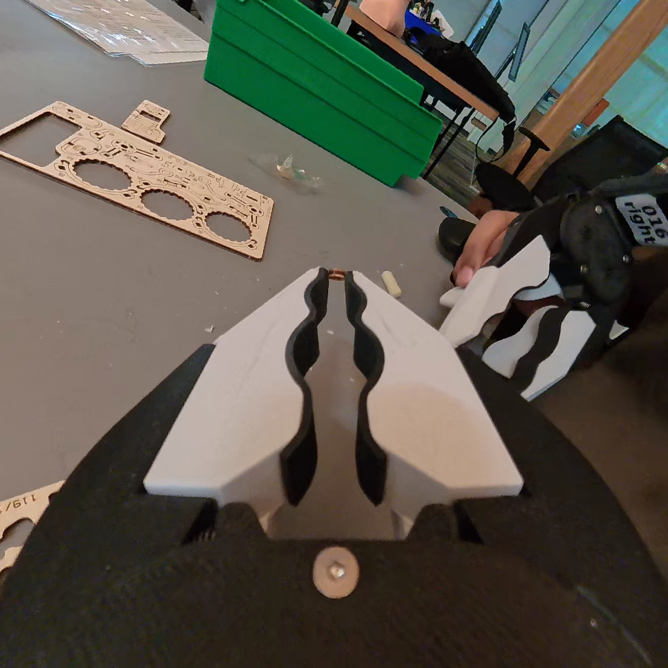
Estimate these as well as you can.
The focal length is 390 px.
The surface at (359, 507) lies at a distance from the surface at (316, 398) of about 5.8 cm.
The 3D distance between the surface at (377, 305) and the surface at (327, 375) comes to 12.7 cm.
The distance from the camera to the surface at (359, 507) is 19.0 cm.
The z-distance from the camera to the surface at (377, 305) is 11.0 cm.
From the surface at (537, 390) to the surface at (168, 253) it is 23.5 cm.
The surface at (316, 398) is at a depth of 21.8 cm.
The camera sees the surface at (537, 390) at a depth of 23.0 cm.
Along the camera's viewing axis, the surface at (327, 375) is 23.3 cm out.
